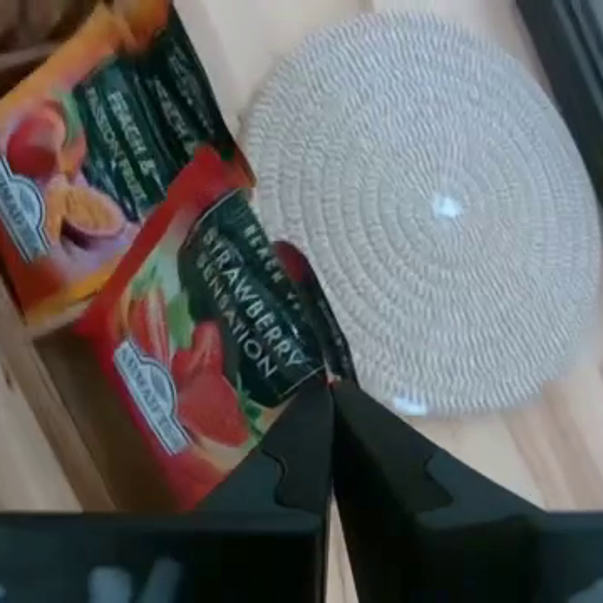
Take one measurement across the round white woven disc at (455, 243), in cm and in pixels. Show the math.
Actual size ≈ 19.3 cm
Endpoints: (326, 30), (540, 382)
Apparent size = √((540 − 326)² + (382 − 30)²) = 412 px
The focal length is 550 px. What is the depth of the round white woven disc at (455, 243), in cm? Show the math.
Distance = focal length × actual size ÷ apparent size = 550 × 19.3 ÷ 412 = 25.8 cm
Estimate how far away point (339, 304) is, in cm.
22.7
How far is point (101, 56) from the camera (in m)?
0.150
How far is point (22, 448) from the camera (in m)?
0.187
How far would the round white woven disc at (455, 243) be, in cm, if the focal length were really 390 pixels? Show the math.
Distance = focal length × actual size ÷ apparent size = 390 × 19.3 ÷ 412 = 18.3 cm
